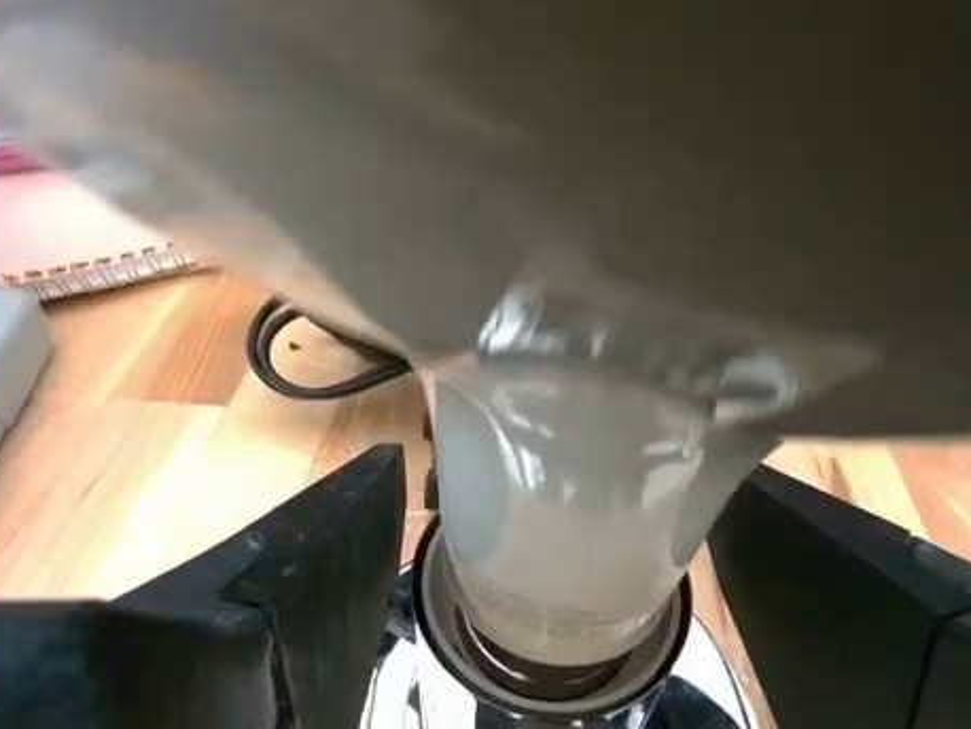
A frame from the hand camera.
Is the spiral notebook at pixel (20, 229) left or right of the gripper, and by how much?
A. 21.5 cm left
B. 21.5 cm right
A
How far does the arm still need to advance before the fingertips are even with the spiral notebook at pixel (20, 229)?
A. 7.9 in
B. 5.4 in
A
